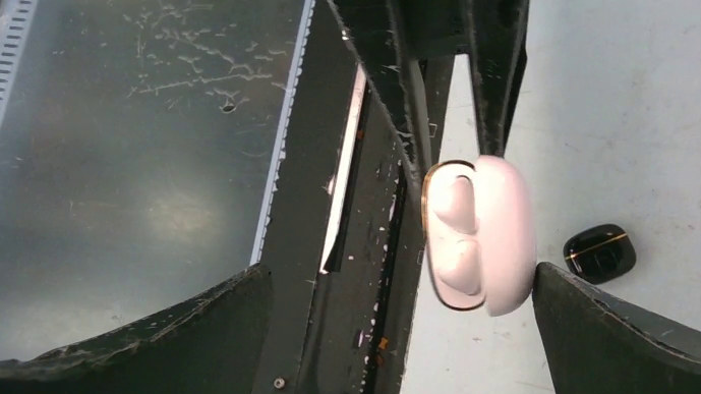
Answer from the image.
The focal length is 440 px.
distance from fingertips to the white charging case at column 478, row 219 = 3.2 cm
